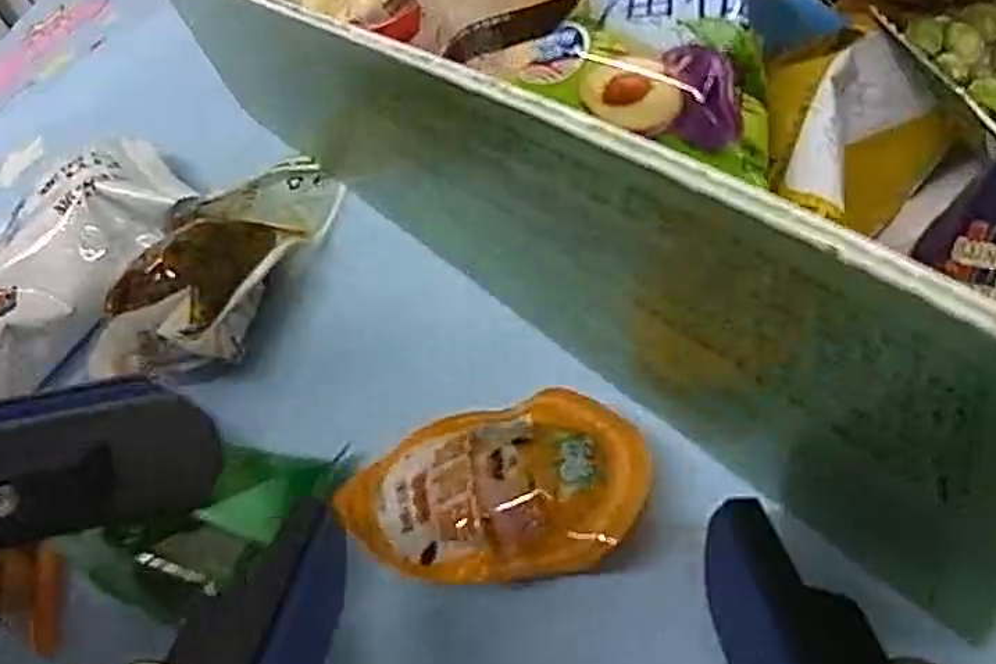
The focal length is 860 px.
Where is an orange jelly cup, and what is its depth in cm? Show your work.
Pixel: (492, 493)
Edge pixels: (473, 411), (521, 582)
Size in the image = sqrt((521 - 473)**2 + (582 - 411)**2) = 178 px
Actual size ~ 2.9 cm
Depth = focal length * actual size / size in the image = 860 * 2.9 / 178 = 14.0 cm
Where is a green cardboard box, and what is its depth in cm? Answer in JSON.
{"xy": [695, 292], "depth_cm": 9.6}
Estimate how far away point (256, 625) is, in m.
0.085
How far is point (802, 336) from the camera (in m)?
0.082
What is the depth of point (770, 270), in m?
0.078
